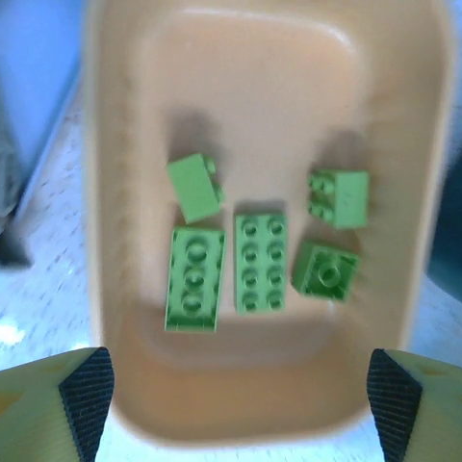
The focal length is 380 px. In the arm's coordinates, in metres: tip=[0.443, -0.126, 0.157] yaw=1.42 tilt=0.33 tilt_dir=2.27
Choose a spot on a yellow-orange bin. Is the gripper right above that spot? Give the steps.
Yellow-orange bin: pixel (119, 318)
Going straight down, the gripper lands at: (190, 240)
Error right in the image ≈ -0.041 m
Error up in the image ≈ -0.038 m
Image right, in the arm's axes = (cos(yaw), sin(yaw)) = (cos(1.42), sin(1.42)) = (0.150, 0.989)
Image up, in the arm's axes = (-sin(yaw), cos(yaw)) = (-0.989, 0.150)
Move = error right × image right + error up × image up = -0.041 × (0.150, 0.989) + (-0.038) × (-0.989, 0.150) = (0.031, -0.046) m
Target = tip + move = (0.443, -0.126) + (0.031, -0.046) = (0.474, -0.172) m
Length of the move = √(0.031² + (-0.046)²) = 0.055 m
Lined up (within 0.02 m)? 0.055 ≥ 0.02, so no
